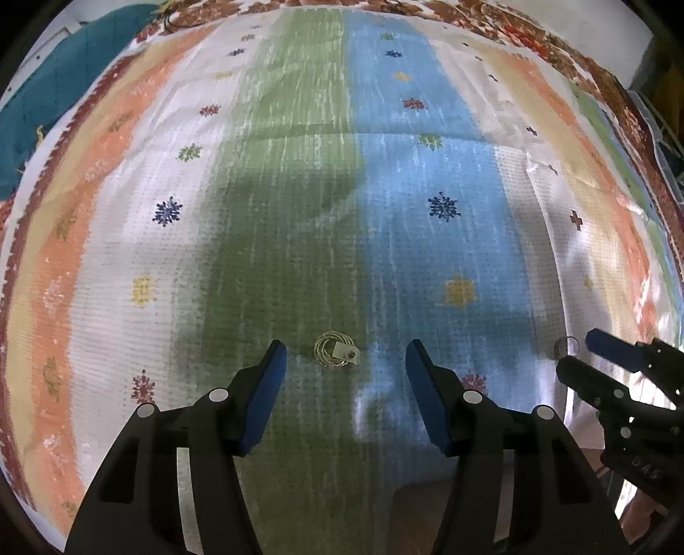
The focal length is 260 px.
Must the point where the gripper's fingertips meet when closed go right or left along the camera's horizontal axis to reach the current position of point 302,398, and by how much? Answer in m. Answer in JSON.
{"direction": "left", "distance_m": 0.021}

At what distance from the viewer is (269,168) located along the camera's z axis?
16.1 centimetres

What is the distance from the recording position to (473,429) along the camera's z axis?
6.2cm

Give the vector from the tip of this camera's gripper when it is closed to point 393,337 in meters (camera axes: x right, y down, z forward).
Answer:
(0.025, -0.005, 0.005)

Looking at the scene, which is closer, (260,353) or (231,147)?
(260,353)

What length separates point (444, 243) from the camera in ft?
0.507

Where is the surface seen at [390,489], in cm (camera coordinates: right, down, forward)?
(2.4, 11.2, 10.8)

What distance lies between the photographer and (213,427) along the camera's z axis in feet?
0.198

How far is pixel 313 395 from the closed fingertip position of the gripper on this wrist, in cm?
2.8

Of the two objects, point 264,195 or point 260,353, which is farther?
point 264,195

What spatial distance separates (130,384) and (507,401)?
226 mm

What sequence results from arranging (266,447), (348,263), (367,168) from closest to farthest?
1. (266,447)
2. (348,263)
3. (367,168)

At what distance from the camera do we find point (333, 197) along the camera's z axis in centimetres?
15.9

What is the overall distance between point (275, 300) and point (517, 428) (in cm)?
12.3

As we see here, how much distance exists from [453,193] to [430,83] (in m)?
0.154

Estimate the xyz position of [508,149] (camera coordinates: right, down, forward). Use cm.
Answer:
(14.8, -12.1, 18.4)

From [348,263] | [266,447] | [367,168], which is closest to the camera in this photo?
[266,447]

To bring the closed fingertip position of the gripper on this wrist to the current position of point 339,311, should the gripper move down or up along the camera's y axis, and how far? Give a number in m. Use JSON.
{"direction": "up", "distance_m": 0.019}

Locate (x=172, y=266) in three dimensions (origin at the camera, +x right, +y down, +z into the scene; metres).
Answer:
(-0.104, -0.010, 0.132)

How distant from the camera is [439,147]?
17.6 cm

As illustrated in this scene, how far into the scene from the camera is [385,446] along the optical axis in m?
0.116

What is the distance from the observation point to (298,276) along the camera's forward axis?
0.141m

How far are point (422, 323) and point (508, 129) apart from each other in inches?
8.75

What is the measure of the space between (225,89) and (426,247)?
0.238 meters

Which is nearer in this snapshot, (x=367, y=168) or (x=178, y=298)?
(x=178, y=298)

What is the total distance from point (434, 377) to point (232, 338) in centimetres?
9.8

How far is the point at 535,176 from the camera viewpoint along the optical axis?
6.97 inches
